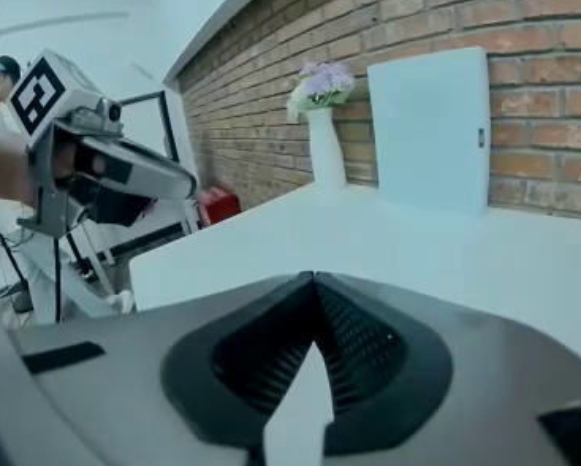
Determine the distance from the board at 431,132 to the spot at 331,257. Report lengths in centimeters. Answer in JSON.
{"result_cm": 31.2}
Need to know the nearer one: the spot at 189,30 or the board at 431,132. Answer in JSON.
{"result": "board at 431,132"}
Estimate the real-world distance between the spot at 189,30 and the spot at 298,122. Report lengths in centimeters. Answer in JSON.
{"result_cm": 87.3}
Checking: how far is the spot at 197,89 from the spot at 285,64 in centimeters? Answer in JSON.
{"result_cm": 112.8}
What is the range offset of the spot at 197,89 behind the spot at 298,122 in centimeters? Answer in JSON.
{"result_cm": 70.4}
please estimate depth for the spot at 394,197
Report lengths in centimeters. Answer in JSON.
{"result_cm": 54.6}
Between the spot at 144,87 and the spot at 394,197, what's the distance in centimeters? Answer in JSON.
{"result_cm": 238.7}
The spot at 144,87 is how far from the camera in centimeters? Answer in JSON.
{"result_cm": 179.5}
